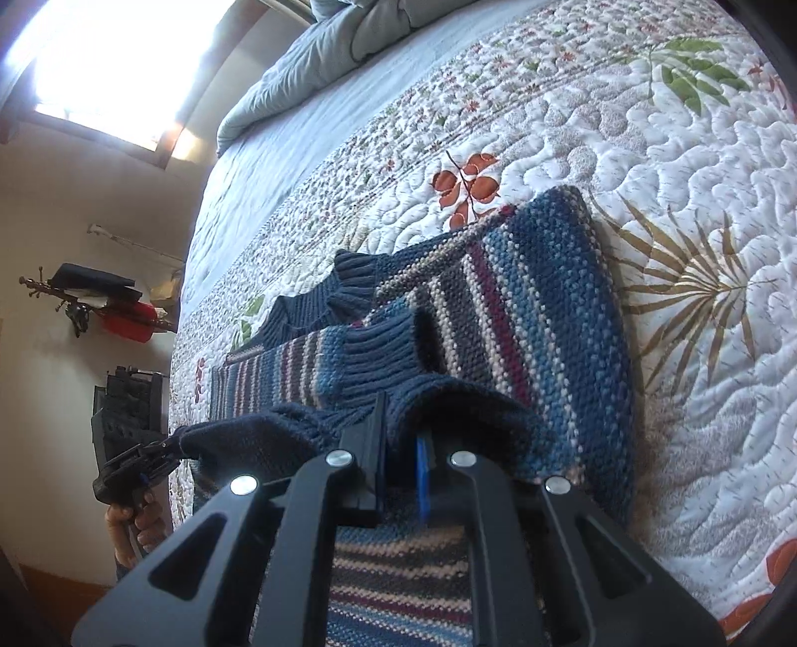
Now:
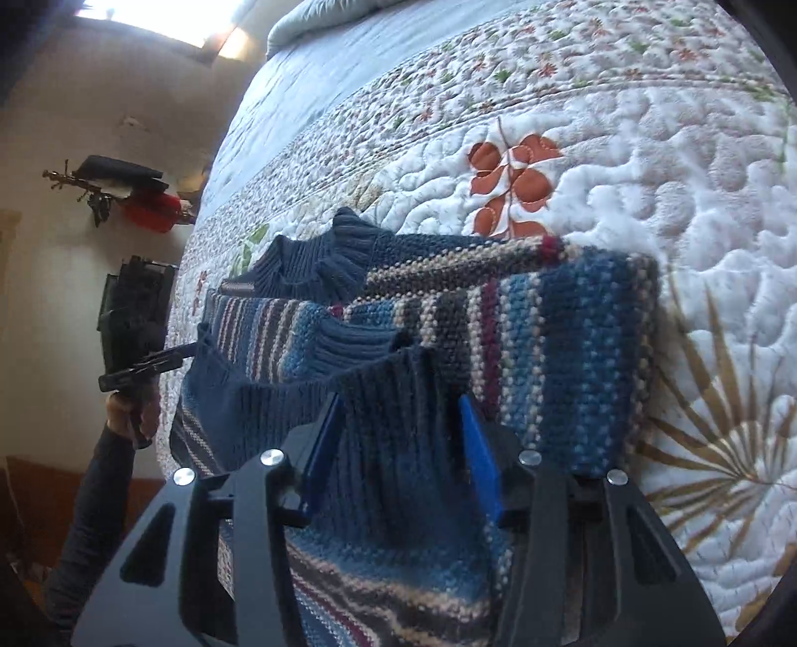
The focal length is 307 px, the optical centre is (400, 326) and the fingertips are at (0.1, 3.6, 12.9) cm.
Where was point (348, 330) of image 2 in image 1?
[373, 328]
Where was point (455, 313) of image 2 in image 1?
[455, 278]
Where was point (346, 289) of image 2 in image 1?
[358, 309]
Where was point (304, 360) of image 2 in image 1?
[337, 370]
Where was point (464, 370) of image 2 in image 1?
[472, 310]
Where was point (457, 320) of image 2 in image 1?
[458, 281]
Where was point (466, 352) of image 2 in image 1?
[470, 298]
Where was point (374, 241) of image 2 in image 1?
[375, 263]
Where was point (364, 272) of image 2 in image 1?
[373, 289]
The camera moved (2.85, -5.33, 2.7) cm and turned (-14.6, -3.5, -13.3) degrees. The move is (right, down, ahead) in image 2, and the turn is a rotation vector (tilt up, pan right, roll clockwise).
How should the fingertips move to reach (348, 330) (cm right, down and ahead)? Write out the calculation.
In image 1: (373, 328)
Lens distortion: small
With the camera's turn undone = (373, 328) rotated by (14.6, 3.5, 13.3) degrees = (401, 245)
Disparity in y = 245 - 330 = -85 px
Pixels from centre = 245 - 326 = -81 px
Depth = (focal length * move down - pixels from centre * move ahead) / disparity = (307 * (-5.33) - (-81) * 2.7) / (-85) = (-1636.31 - (-218.7)) / (-85) = -1417.61 / (-85) = 16.7 cm
Right of the camera = (x - centre x) * depth / focal length = (348 - 400) * 16.7 / 307 = -2.8 cm
Down from the camera = (y - centre y) * depth / focal length = (330 - 326) * 16.7 / 307 = 0.2 cm
From the fingertips = (right, down, depth) - fingertips = (-2.8, 0.2, 16.7) - (0.1, 3.6, 12.9) = (-2.9, -3.4, 3.8) cm
Between the fingers? no
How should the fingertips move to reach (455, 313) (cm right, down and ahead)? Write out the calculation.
In image 1: (455, 278)
Lens distortion: small
With the camera's turn undone = (455, 278) rotated by (14.6, 3.5, 13.3) degrees = (499, 210)
Disparity in y = 210 - 313 = -103 px
Pixels from centre = 210 - 326 = -116 px
Depth = (focal length * move down - pixels from centre * move ahead) / disparity = (307 * (-5.33) - (-116) * 2.7) / (-103) = (-1636.31 - (-313.2)) / (-103) = -1323.11 / (-103) = 12.8 cm
Right of the camera = (x - centre x) * depth / focal length = (455 - 400) * 12.8 / 307 = 2.3 cm
Down from the camera = (y - centre y) * depth / focal length = (313 - 326) * 12.8 / 307 = -0.5 cm
From the fingertips = (right, down, depth) - fingertips = (2.3, -0.5, 12.8) - (0.1, 3.6, 12.9) = (2.2, -4.1, -0.1) cm
Between the fingers? no
